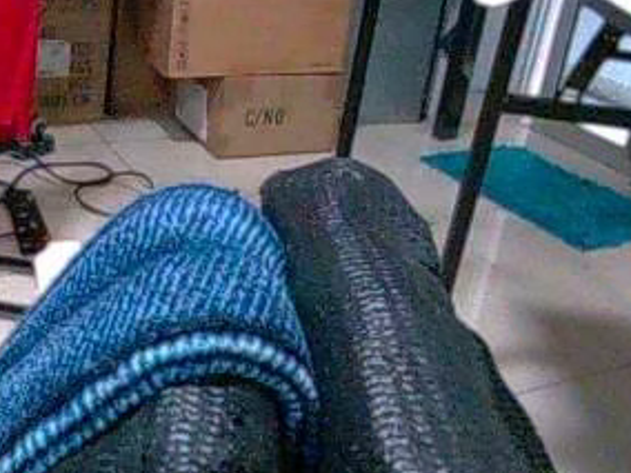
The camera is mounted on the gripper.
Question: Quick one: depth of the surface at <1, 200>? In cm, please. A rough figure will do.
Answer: About 159cm

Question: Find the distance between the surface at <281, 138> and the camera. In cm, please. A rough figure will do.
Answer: About 192cm

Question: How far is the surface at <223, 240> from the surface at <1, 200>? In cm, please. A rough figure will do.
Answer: About 162cm

